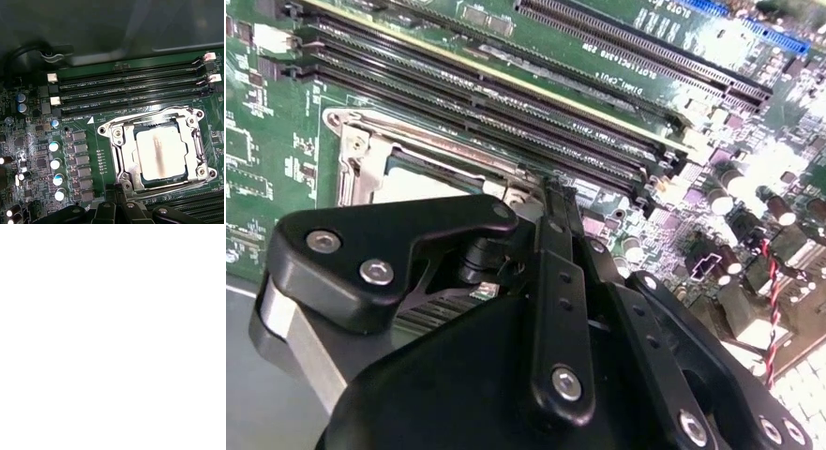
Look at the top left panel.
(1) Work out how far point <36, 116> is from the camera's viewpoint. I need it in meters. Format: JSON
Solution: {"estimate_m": 0.164}
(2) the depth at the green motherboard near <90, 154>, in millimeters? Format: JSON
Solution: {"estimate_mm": 165}
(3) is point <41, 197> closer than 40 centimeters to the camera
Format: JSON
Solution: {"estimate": true}
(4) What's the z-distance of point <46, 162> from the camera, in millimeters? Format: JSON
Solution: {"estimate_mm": 159}
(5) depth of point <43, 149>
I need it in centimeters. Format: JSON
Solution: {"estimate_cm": 16.1}
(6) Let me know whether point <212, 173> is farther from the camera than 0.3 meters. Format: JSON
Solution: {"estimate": false}
